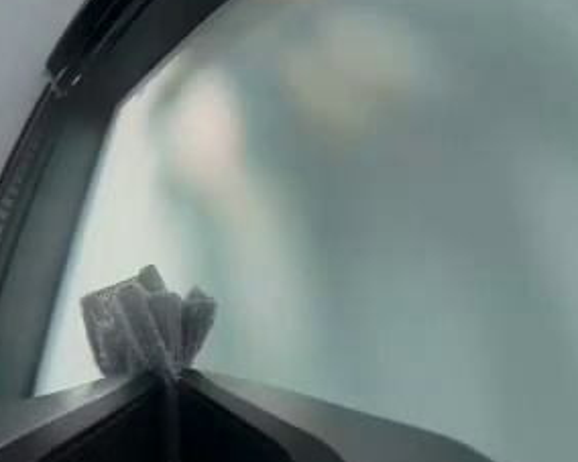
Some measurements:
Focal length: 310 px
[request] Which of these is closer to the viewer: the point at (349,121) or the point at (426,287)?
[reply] I'd say the point at (426,287).
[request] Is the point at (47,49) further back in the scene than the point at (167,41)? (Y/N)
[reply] Y
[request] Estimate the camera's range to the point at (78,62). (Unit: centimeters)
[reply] Looks like 27 centimetres.
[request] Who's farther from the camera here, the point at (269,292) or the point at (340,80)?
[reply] The point at (340,80), I'd say.
